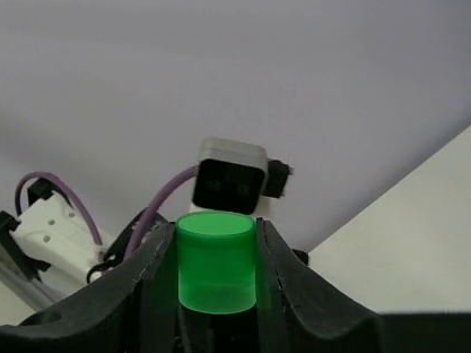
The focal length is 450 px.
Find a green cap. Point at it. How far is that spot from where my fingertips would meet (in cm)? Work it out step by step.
Where the fingertips would meet: pixel (218, 231), depth ≈ 14.9 cm
Green cap: pixel (215, 241), depth ≈ 12.7 cm
Ahead = object depth - fingertip depth = 12.7 - 14.9 = -2.2 cm
Right of the fingertips ≈ 0.0 cm
Down from the fingertips ≈ 0.0 cm
Total distance = sqrt(ahead^2 + right^2 + down^2) = sqrt((-2.2)^2 + 0.0^2 + 0.0^2) = 2.2 cm
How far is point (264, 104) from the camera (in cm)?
74.1
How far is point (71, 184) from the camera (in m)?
0.762
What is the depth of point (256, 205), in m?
0.283
